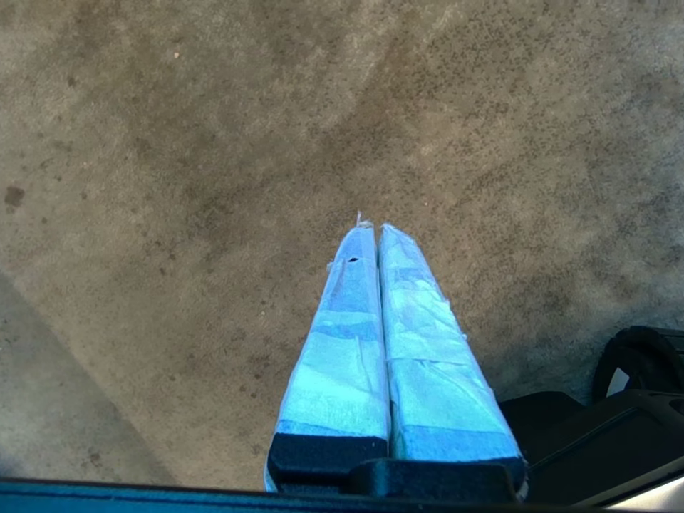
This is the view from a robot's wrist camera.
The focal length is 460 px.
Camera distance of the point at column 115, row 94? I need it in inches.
17.5 inches
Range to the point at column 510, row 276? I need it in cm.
49.7 centimeters
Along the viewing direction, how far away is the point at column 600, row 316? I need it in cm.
51.0 centimeters
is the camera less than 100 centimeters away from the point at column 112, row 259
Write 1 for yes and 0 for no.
1
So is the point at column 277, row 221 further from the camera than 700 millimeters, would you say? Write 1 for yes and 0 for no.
0
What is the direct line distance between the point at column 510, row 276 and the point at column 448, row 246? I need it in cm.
7.6 centimeters
